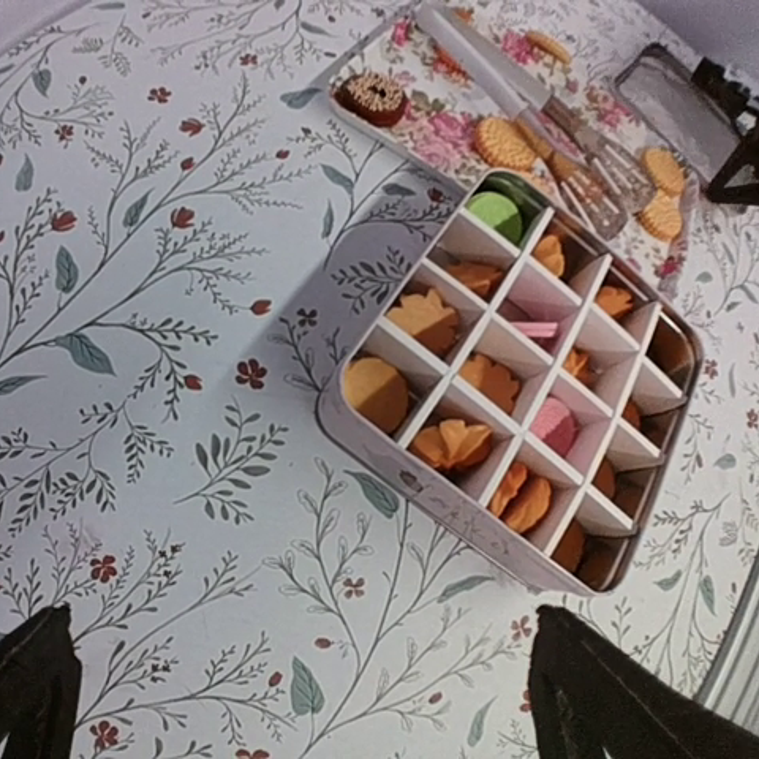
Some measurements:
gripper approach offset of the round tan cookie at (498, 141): 32.0 centimeters
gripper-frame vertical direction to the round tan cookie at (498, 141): up
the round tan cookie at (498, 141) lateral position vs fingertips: 13.9 centimeters right
